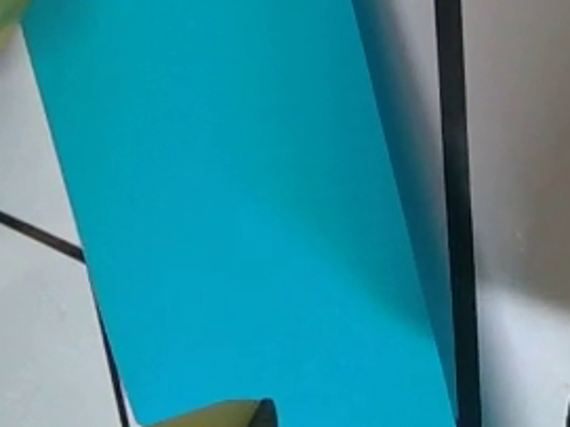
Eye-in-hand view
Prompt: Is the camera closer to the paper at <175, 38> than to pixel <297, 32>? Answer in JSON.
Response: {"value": false}

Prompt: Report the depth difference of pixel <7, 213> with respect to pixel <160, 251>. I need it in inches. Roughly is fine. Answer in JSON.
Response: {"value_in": 2}

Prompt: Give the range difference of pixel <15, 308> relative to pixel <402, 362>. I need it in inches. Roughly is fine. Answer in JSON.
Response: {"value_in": 4}

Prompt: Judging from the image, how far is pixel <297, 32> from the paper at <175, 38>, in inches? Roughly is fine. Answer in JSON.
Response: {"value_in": 1}

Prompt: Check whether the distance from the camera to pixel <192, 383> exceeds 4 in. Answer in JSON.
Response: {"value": true}

